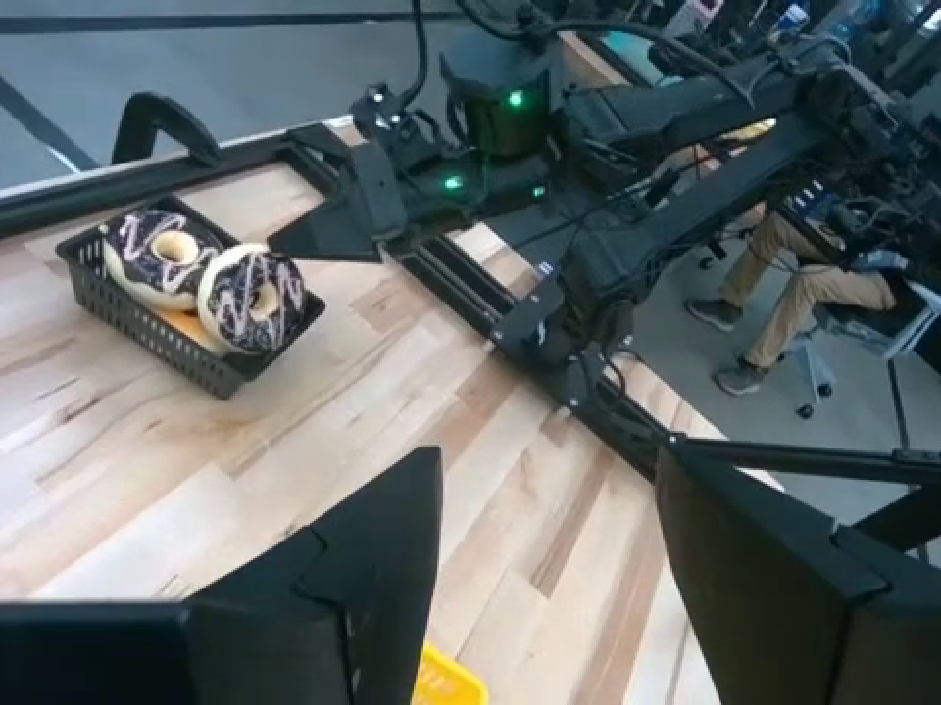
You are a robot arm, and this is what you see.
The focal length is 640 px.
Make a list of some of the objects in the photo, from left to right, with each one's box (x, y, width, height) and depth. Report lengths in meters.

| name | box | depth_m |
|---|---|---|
| black plastic basket | [57, 198, 268, 202] | 0.460 |
| chocolate drizzled donut | [100, 210, 123, 99] | 0.450 |
| chocolate drizzled donut | [198, 245, 108, 109] | 0.460 |

